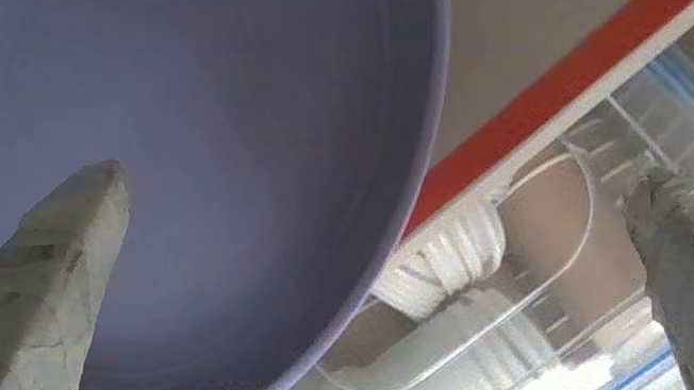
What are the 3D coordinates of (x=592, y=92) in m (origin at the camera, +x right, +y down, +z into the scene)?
(0.056, -0.023, 0.158)

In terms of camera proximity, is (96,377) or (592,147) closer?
(96,377)

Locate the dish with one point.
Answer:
[143,101]

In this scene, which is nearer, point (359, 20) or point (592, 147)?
point (359, 20)

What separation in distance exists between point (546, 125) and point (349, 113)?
1.81 inches

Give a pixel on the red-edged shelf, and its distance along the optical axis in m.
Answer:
[599, 50], 0.156 m

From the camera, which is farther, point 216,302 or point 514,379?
point 514,379

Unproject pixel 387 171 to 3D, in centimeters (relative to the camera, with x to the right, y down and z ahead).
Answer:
(0.9, -0.5, 15.3)

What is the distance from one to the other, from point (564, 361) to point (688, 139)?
123 mm

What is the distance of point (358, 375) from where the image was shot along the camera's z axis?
1.282 feet

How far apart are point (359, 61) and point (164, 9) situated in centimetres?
7.7

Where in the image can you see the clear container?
(494, 389)

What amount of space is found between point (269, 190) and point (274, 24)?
0.046 metres

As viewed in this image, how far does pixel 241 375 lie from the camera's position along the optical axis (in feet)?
0.525

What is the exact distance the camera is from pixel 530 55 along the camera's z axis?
0.164 metres

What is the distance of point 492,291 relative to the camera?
0.390m

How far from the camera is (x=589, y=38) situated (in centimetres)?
15.7

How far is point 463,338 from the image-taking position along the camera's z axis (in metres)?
0.376

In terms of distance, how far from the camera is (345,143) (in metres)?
0.167

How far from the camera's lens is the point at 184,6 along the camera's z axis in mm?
207
